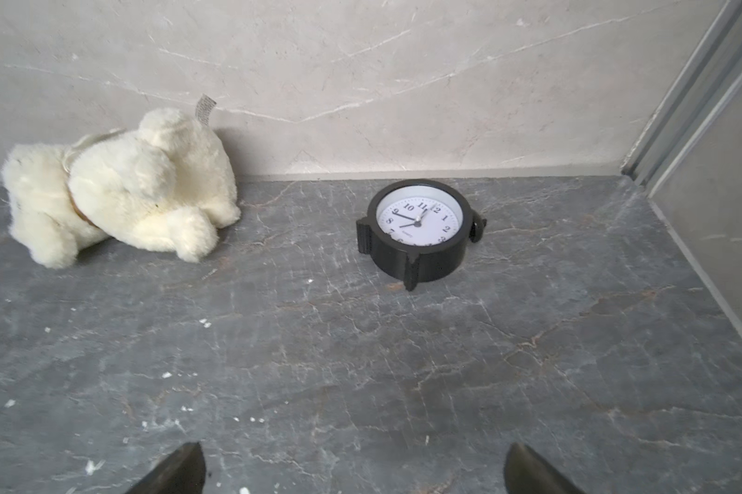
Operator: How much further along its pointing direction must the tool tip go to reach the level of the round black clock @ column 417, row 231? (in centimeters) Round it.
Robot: Roughly 22 centimeters.
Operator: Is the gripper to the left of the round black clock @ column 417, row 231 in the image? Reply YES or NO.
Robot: YES.
